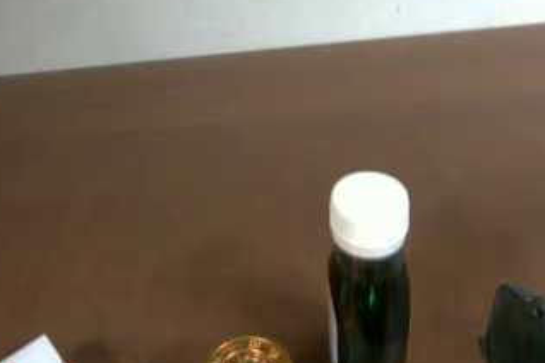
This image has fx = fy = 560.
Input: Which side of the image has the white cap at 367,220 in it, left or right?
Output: right
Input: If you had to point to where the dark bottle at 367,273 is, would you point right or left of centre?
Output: right
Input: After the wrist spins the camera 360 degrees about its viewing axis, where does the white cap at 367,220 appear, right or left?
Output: right
